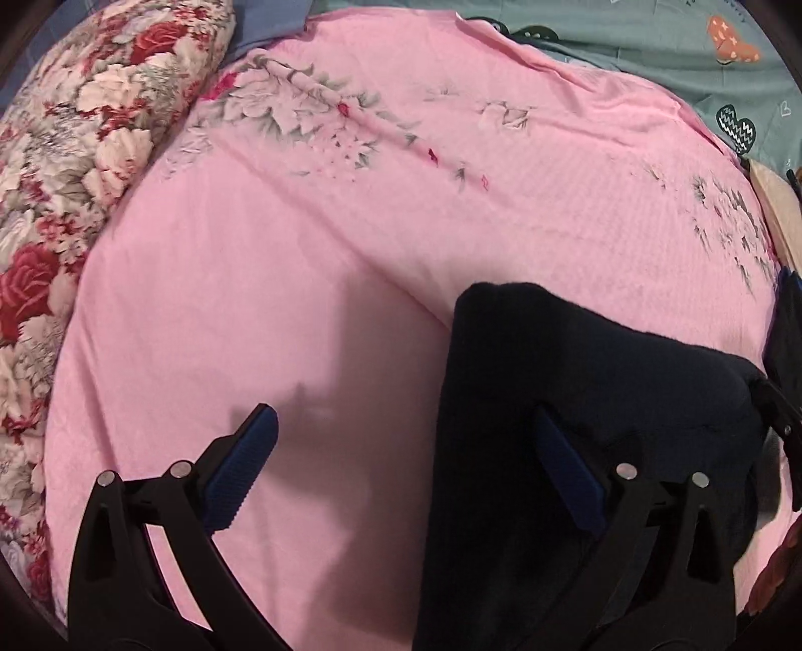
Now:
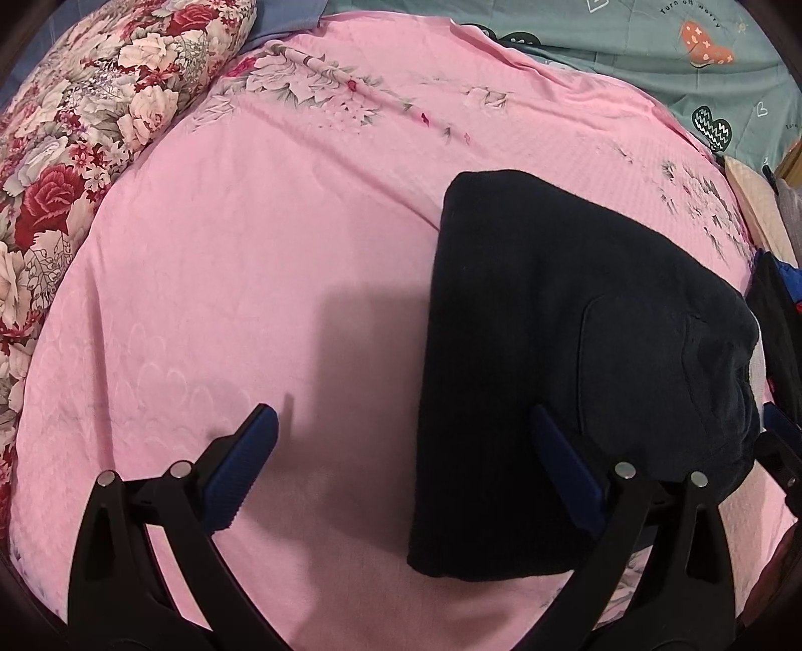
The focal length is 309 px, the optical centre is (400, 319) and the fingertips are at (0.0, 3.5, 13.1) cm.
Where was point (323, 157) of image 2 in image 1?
[310, 222]
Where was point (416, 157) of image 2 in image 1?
[423, 215]
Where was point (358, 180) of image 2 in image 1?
[352, 255]
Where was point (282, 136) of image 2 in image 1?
[263, 189]
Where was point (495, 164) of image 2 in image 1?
[519, 216]
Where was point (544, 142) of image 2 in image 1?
[573, 174]
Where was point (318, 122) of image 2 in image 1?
[305, 166]
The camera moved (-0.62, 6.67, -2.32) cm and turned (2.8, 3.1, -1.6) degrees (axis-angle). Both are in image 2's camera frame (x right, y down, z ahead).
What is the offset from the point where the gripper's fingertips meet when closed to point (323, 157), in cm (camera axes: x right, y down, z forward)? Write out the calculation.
Same point in image 1: (310, 222)
Lens distortion: too large to triangulate
Depth: about 20.3 cm
Right of the camera: about -5.8 cm
Down from the camera: about -12.1 cm
Offset = (right, down, depth) - fingertips = (-5.8, -12.1, 20.3) - (0.0, 3.5, 13.1) = (-5.8, -15.6, 7.2) cm
If I closed now, would that point be between the fingertips? no
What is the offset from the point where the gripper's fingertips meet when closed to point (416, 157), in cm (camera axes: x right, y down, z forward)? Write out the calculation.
Same point in image 1: (423, 215)
Lens distortion: too large to triangulate
Depth: about 20.9 cm
Right of the camera: about 1.2 cm
Down from the camera: about -12.1 cm
Offset = (right, down, depth) - fingertips = (1.2, -12.1, 20.9) - (0.0, 3.5, 13.1) = (1.2, -15.6, 7.8) cm
If I closed now, would that point be between the fingertips? no
